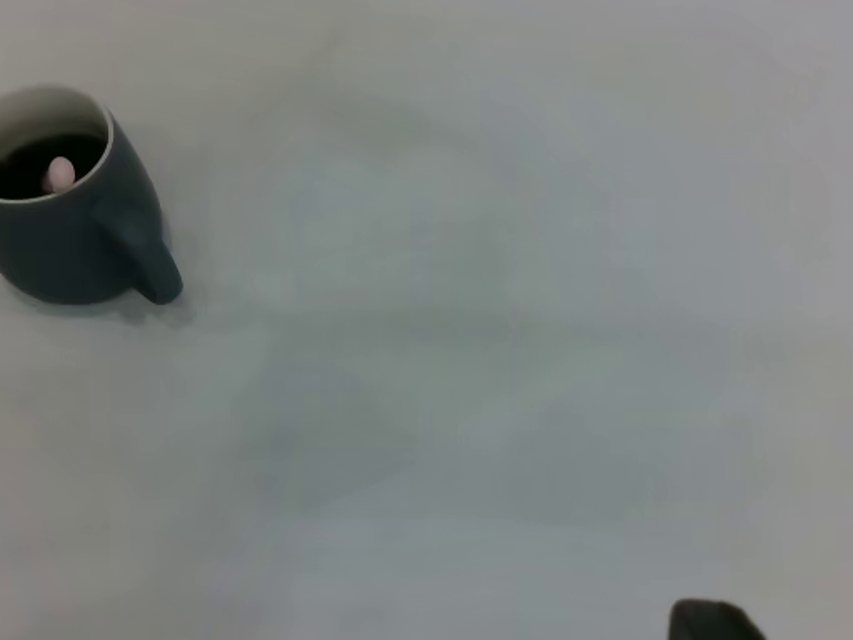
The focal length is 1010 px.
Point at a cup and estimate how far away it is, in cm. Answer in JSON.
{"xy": [52, 235], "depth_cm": 52.8}
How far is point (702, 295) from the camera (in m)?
0.59
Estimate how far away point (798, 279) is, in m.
0.60
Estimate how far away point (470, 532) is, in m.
0.52
